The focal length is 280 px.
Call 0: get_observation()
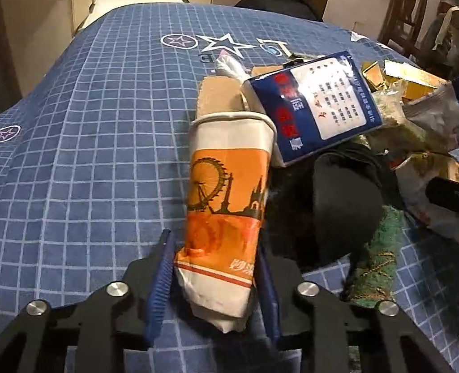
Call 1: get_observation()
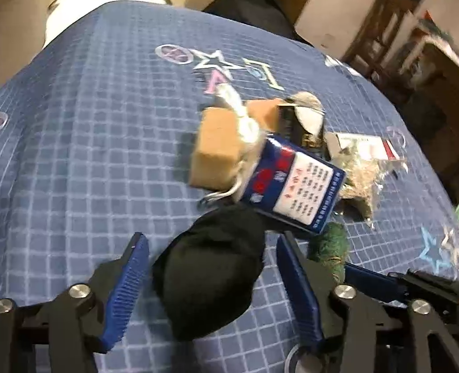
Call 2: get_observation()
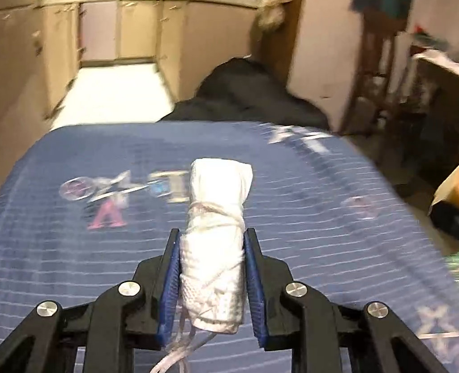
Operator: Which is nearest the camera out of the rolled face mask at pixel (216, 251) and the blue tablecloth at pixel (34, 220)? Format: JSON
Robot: {"value": "rolled face mask"}
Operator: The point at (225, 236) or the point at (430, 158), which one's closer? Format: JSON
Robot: {"value": "point at (225, 236)"}
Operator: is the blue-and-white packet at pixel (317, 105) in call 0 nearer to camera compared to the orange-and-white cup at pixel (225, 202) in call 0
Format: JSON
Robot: {"value": false}
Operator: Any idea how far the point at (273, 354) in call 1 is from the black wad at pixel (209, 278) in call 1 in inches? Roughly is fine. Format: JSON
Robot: {"value_in": 3}
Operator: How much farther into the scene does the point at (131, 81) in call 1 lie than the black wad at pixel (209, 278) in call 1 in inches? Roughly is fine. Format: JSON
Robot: {"value_in": 4}
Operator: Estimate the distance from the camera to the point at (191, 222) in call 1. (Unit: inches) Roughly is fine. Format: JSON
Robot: {"value_in": 7}
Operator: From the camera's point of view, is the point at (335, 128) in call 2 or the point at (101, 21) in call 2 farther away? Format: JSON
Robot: {"value": "point at (101, 21) in call 2"}
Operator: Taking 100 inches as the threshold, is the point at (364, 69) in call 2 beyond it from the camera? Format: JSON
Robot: {"value": false}
